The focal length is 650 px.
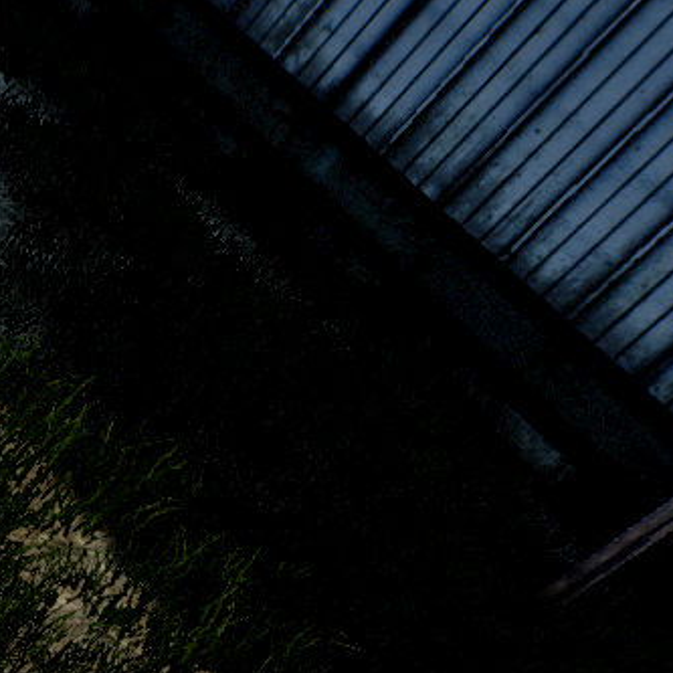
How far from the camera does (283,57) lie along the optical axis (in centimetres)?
1302

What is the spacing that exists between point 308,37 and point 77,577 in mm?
11969

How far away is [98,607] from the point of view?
10.5 ft

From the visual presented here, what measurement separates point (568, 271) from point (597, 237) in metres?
0.67

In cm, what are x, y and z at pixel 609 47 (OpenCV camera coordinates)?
(423, -449, 1176)

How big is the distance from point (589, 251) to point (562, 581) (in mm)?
6342

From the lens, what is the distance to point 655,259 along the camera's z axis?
36.5 ft

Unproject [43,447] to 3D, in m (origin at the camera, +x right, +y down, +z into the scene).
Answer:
(-1.79, 0.68, 3.67)

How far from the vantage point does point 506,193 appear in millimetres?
11752

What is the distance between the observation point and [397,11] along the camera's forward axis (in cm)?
1265

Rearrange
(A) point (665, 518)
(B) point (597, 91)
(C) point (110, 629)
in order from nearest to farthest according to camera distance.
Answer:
(C) point (110, 629) < (A) point (665, 518) < (B) point (597, 91)

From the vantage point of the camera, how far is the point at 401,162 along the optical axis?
12219mm

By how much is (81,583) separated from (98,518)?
0.50 m

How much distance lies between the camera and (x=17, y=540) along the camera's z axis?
3.06 metres

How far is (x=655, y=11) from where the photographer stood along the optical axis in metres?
11.7

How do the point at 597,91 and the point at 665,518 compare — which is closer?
the point at 665,518

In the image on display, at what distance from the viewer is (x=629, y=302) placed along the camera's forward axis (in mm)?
11093

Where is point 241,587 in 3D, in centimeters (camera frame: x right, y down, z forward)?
(-62, 161, 390)

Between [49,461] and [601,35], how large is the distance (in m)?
11.3

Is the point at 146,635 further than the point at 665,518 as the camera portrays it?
No

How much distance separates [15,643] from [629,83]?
39.3 feet

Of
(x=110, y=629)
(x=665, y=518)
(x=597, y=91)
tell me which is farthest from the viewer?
(x=597, y=91)
